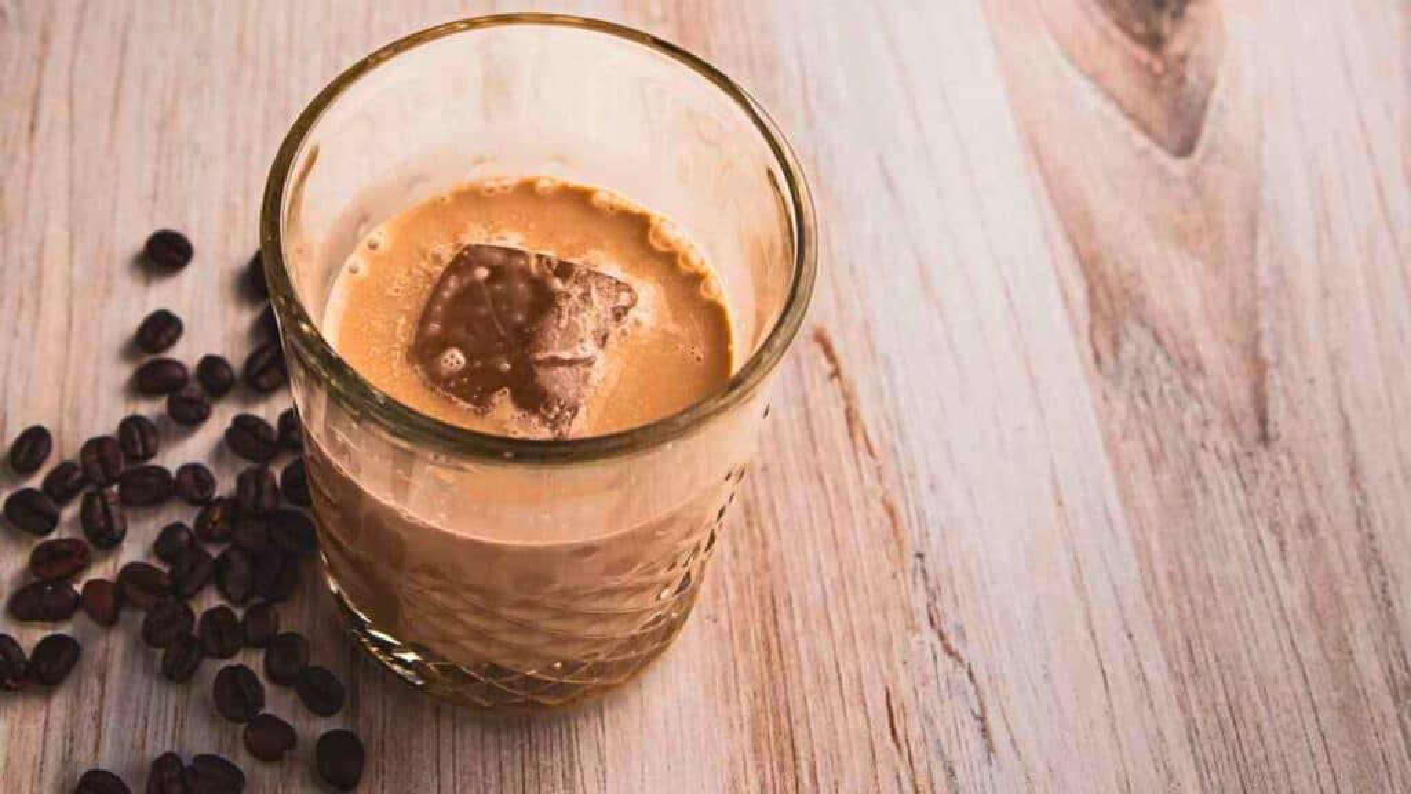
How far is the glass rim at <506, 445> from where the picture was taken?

38.4 centimetres.

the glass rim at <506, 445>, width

8.3 centimetres.

